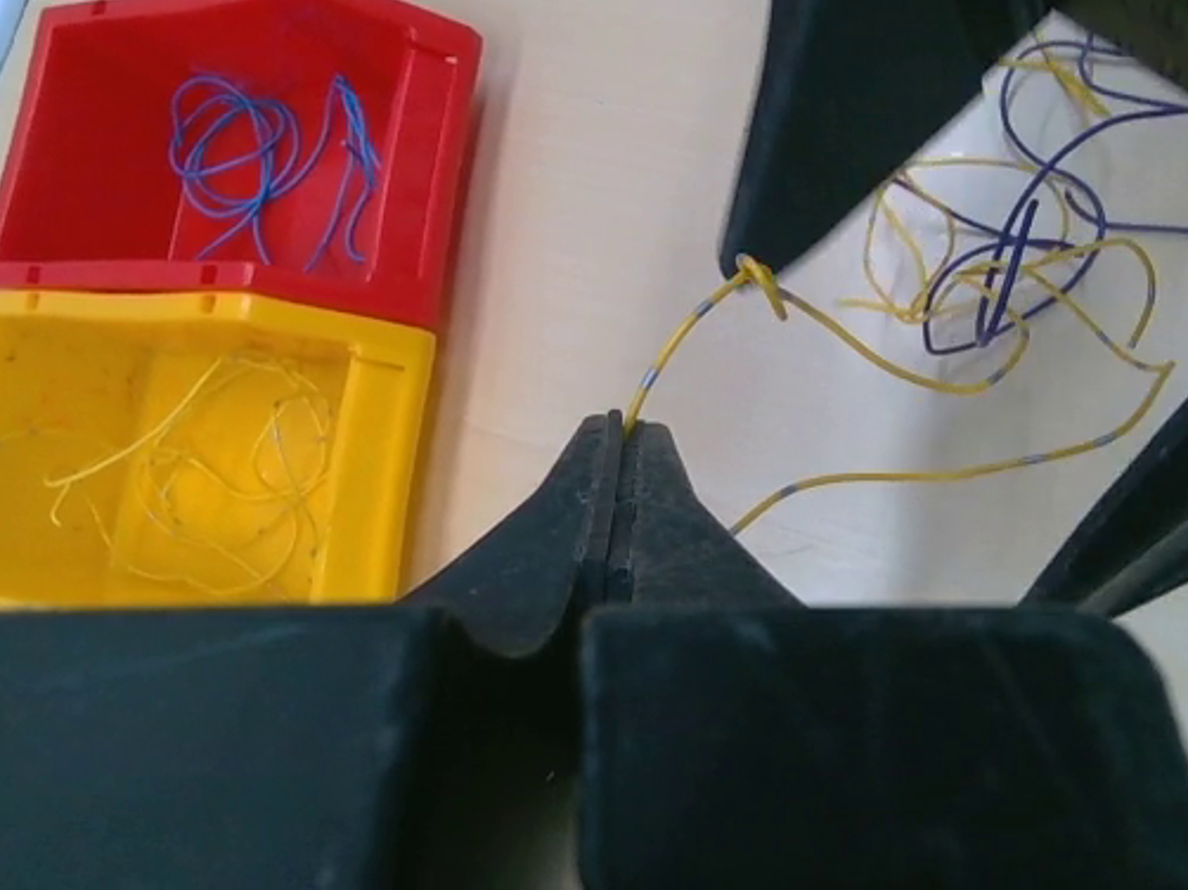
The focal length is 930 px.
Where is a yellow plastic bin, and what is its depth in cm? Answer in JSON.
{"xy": [155, 450], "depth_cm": 40.2}
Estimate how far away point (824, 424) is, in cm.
31.4
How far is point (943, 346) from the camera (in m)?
0.306
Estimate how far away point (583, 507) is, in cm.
10.3
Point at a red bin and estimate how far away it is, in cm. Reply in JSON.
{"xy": [98, 214], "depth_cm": 39.2}
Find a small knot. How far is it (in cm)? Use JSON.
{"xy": [749, 268], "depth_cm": 17.5}
